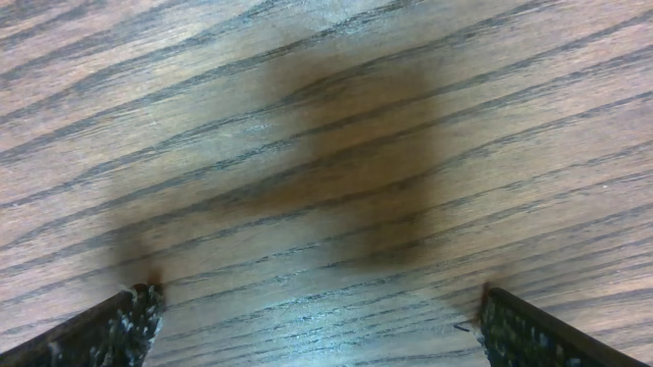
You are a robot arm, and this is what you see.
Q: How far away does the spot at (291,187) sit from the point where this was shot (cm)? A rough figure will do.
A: 9 centimeters
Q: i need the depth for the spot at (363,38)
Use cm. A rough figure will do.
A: 8 centimeters
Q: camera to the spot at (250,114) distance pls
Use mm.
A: 83 millimeters
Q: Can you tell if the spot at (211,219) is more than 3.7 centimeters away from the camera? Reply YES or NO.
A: YES
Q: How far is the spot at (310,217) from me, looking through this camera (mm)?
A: 91 millimeters
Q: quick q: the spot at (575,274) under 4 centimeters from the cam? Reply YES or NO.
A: NO
